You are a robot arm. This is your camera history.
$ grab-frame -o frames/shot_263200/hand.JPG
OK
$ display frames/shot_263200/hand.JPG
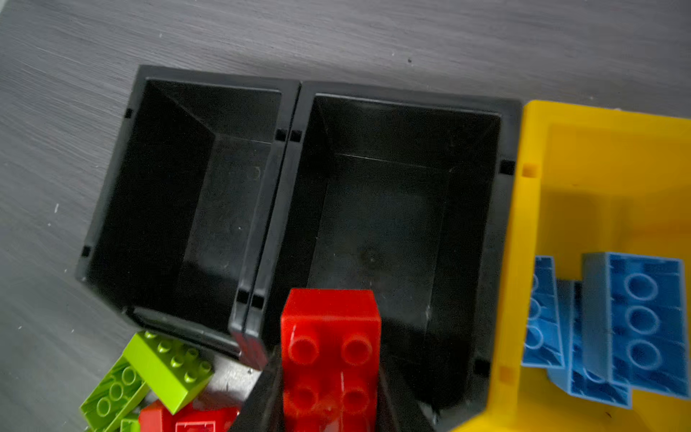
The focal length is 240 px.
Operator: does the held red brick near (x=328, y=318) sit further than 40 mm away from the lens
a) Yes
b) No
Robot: a
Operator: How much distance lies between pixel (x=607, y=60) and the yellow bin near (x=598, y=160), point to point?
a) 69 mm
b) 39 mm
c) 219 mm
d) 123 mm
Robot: d
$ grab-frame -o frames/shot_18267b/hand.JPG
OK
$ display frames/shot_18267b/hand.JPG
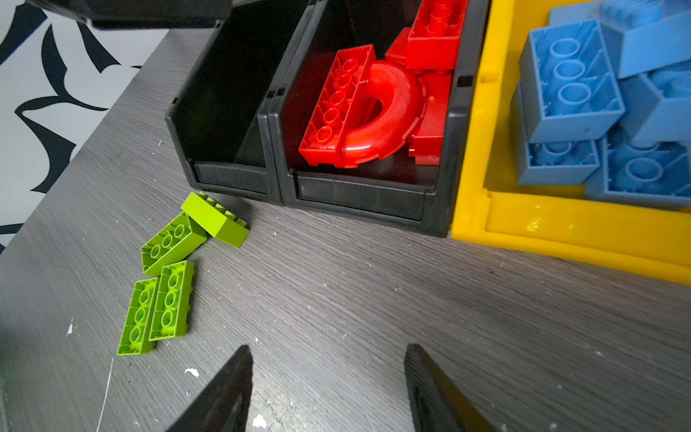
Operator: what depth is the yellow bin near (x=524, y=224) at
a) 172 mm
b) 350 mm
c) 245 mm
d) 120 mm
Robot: d
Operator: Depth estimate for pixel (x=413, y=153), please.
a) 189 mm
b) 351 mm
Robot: a
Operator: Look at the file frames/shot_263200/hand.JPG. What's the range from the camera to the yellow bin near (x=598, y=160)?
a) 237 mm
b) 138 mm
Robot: b
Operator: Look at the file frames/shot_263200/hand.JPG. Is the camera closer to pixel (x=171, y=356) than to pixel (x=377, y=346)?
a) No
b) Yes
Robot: a
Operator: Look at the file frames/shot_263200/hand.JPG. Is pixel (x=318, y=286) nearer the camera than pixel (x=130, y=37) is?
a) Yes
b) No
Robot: a
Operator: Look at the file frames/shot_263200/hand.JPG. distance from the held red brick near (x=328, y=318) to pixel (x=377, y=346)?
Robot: 18 mm
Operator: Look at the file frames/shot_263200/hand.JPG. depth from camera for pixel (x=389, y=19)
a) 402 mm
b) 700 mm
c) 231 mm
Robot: c
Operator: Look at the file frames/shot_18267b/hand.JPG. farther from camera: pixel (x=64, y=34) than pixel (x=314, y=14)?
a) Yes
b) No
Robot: a
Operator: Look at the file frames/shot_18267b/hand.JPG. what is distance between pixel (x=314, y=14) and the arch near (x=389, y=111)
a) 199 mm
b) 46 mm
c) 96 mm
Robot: c
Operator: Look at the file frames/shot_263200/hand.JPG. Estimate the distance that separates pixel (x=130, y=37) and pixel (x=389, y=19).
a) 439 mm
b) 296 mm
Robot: b
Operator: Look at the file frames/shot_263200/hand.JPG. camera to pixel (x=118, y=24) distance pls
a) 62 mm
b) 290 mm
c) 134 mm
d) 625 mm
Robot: b
